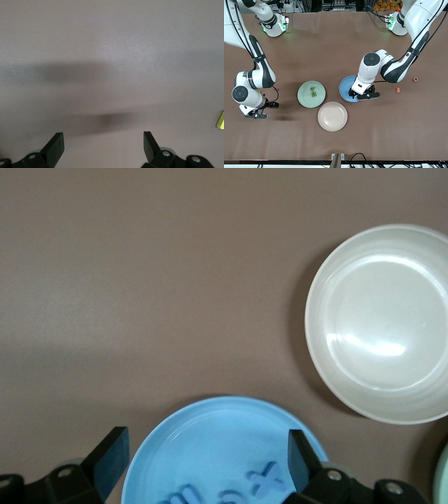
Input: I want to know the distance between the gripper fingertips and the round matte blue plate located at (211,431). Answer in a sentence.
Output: The Euclidean distance from the gripper fingertips to the round matte blue plate located at (211,431) is 10.8 cm.
